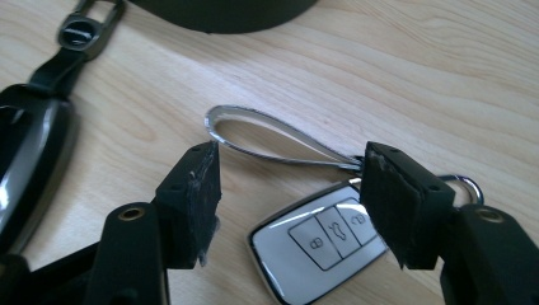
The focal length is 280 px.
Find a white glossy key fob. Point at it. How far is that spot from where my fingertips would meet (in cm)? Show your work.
Where the fingertips would meet: at (290, 168), depth ≈ 11.2 cm
White glossy key fob: at (322, 250), depth ≈ 11.8 cm
Forward = object depth - fingertip depth = 11.8 - 11.2 = 0.6 cm
Right of the fingertips ≈ 1.4 cm
Down from the fingertips ≈ 3.6 cm
Distance = sqrt(forward^2 + right^2 + down^2) = sqrt(0.6^2 + 1.4^2 + 3.6^2) = 3.9 cm
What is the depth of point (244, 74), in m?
0.154
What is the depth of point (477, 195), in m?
0.148
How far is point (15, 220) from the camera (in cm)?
11.2
